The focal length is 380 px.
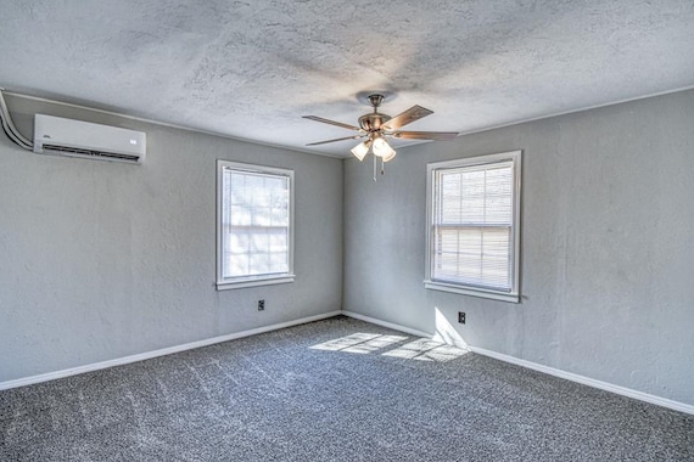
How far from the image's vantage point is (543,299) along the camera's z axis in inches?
143

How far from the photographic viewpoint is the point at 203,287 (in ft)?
13.8

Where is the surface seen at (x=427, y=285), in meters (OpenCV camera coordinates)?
(0.96, 0.65, 4.58)

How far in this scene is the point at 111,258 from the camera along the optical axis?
353cm

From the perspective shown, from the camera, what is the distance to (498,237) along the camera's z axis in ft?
13.0

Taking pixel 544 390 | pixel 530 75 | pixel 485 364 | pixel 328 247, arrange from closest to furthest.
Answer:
pixel 530 75 → pixel 544 390 → pixel 485 364 → pixel 328 247

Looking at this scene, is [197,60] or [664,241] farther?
[664,241]

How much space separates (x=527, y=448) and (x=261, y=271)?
3.33 m

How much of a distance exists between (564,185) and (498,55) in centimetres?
170

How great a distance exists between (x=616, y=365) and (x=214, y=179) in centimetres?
421

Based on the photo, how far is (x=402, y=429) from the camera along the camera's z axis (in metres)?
2.57

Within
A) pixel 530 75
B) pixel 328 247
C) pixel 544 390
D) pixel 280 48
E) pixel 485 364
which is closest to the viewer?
pixel 280 48

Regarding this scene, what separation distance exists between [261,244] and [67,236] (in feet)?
6.58

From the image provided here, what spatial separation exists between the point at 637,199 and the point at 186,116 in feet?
13.0

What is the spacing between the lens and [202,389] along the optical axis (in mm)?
3099

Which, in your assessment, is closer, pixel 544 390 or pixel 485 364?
pixel 544 390

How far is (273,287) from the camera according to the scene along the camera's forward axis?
485 centimetres

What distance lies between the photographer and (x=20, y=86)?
285cm

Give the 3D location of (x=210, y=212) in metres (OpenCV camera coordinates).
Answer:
(-1.54, -0.21, 4.23)

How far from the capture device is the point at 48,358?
320 cm

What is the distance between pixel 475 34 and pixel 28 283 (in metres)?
3.80

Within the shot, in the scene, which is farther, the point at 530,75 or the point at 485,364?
the point at 485,364

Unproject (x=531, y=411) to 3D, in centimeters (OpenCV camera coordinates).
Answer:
(135, 133, 285)
